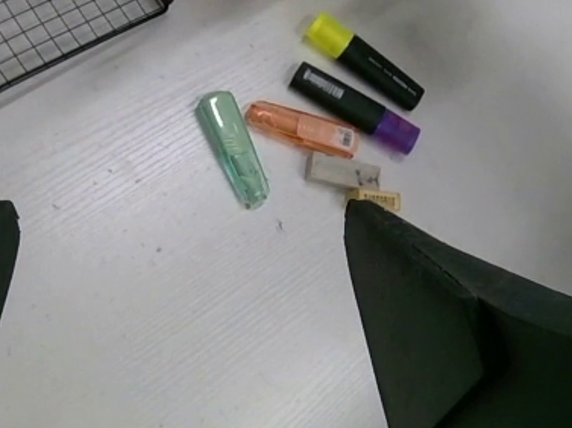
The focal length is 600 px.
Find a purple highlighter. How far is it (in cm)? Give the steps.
Position in the image: (345, 102)
Edges: (295, 73), (415, 143)
Size in the image = √((415 − 295)² + (143 − 73)²) = 139 px
True size ≈ 10.6 cm
Distance = focal length × true size / size in the image = 600 × 10.6 / 139 = 45.8 cm
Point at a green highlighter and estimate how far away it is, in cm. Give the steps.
Position in the image: (220, 117)
Edges: (209, 94), (262, 203)
Size in the image = √((262 − 209)² + (203 − 94)²) = 121 px
True size ≈ 8.6 cm
Distance = focal length × true size / size in the image = 600 × 8.6 / 121 = 42.6 cm
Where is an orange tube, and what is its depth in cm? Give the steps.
Position in the image: (305, 131)
Edges: (245, 113), (356, 145)
Size in the image = √((356 − 245)² + (145 − 113)²) = 116 px
True size ≈ 8.5 cm
Distance = focal length × true size / size in the image = 600 × 8.5 / 116 = 44.0 cm
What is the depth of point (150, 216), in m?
0.40
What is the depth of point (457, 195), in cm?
45.9
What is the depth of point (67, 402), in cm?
35.4
